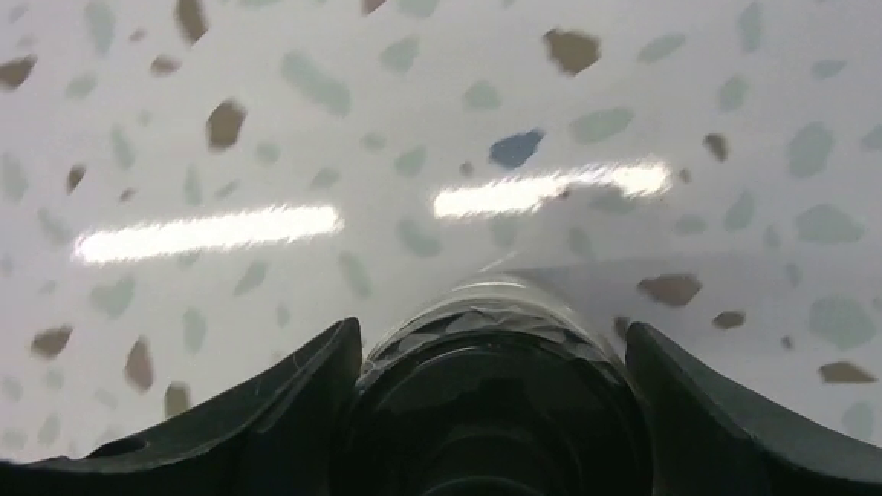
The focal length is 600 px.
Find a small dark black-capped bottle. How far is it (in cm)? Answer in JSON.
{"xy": [491, 466], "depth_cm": 8.4}
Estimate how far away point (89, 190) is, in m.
0.235
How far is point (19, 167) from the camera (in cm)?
23.8
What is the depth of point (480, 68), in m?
0.211
